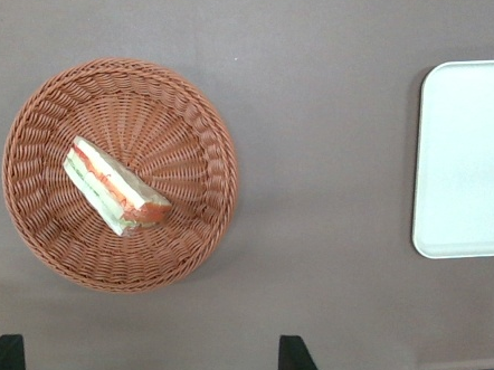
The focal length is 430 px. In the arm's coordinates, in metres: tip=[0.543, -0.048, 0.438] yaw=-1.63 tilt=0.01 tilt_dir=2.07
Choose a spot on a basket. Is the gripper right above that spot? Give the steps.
Basket: pixel (164, 136)
Where the gripper would land: (179, 188)
Gap right in the image ≈ -0.018 m
Gap up in the image ≈ 0.068 m
Image right, in the arm's axes = (cos(yaw), sin(yaw)) = (cos(-1.63), sin(-1.63)) = (-0.059, -0.998)
Image up, in the arm's axes = (-sin(yaw), cos(yaw)) = (0.998, -0.059)
Move = gap right * image right + gap up * image up = -0.018 * (-0.059, -0.998) + 0.068 * (0.998, -0.059) = (0.069, 0.014) m
New position = tip + move = (0.543, -0.048) + (0.069, 0.014) = (0.612, -0.034) m
Length of the move = sqrt(0.069^2 + 0.014^2) = 0.070 m
Lined up (within 0.02 m)? 0.070 >= 0.02, so no
